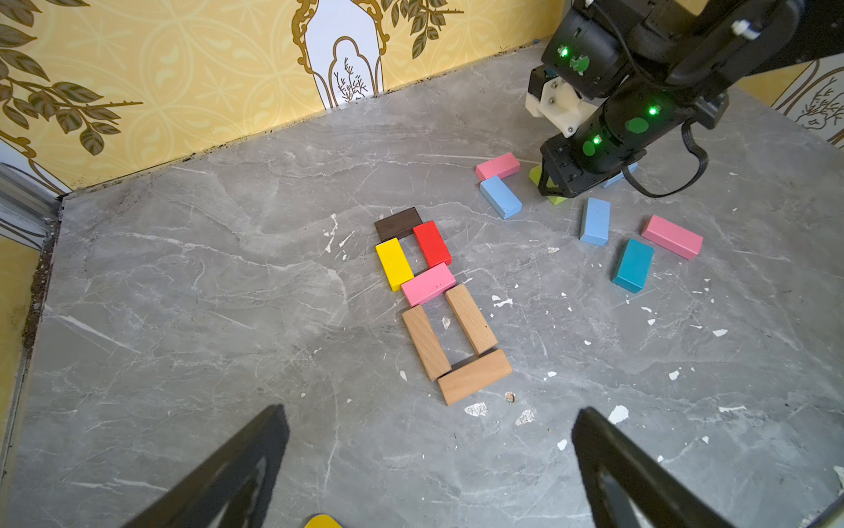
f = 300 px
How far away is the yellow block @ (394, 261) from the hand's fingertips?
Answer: 27.7 cm
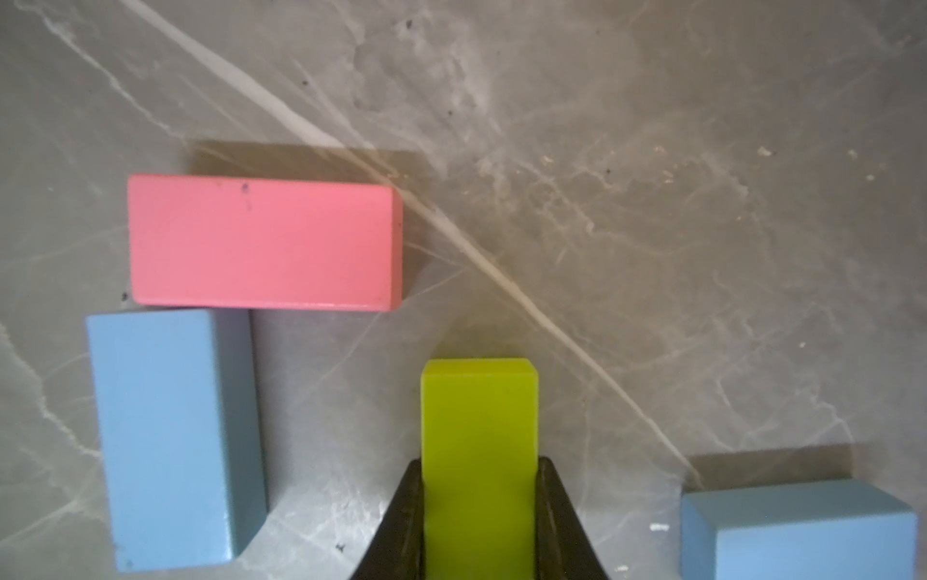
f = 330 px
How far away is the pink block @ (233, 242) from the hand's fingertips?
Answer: 8.6 cm
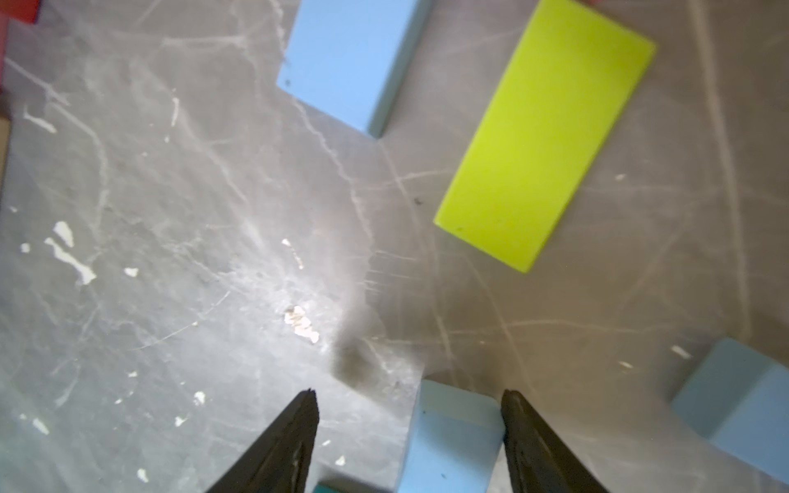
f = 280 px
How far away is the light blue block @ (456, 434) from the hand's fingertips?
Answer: 1.8 cm
